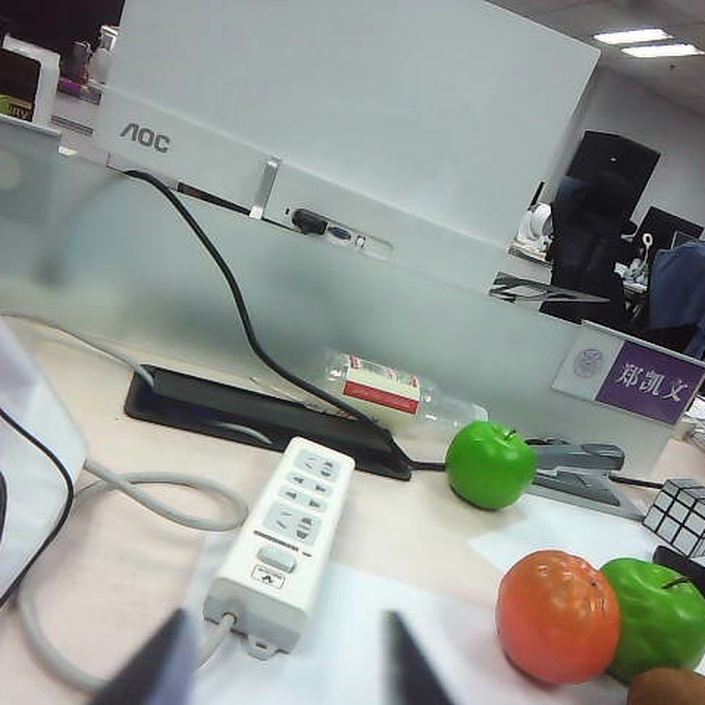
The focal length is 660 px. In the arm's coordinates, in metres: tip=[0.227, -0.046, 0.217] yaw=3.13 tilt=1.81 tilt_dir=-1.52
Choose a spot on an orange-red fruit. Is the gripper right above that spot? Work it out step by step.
Orange-red fruit: pixel (557, 617)
Spot straight below the gripper: below the picture
Error right in the picture ≈ 0.181 m
Error up in the picture ≈ 0.260 m
Picture right, in the arm's axes = (cos(yaw), sin(yaw)) = (cos(3.13), sin(3.13)) = (-1.000, 0.012)
Picture up, in the arm's axes = (-sin(yaw), cos(yaw)) = (-0.012, -1.000)
Move = error right × picture right + error up × picture up = 0.181 × (-1.000, 0.012) + 0.260 × (-0.012, -1.000) = (-0.184, -0.258) m
New position = tip + move = (0.227, -0.046) + (-0.184, -0.258) = (0.043, -0.304) m
Distance to move = √((-0.184)² + (-0.258)²) = 0.317 m
Lined up (within 0.02 m)? 0.317 ≥ 0.02, so no
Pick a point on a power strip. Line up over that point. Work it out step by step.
Power strip: pixel (281, 542)
Spot straight below the gripper: below the picture
Error right in the picture ≈ 0.013 m
Error up in the picture ≈ 0.277 m
Picture right, in the arm's axes = (cos(yaw), sin(yaw)) = (cos(3.13), sin(3.13)) = (-1.000, 0.012)
Picture up, in the arm's axes = (-sin(yaw), cos(yaw)) = (-0.012, -1.000)
Move = error right × picture right + error up × picture up = 0.013 × (-1.000, 0.012) + 0.277 × (-0.012, -1.000) = (-0.016, -0.277) m
New position = tip + move = (0.227, -0.046) + (-0.016, -0.277) = (0.211, -0.323) m
Distance to move = √((-0.016)² + (-0.277)²) = 0.277 m
Lined up to begin with (within 0.02 m)? 0.277 ≥ 0.02, so no
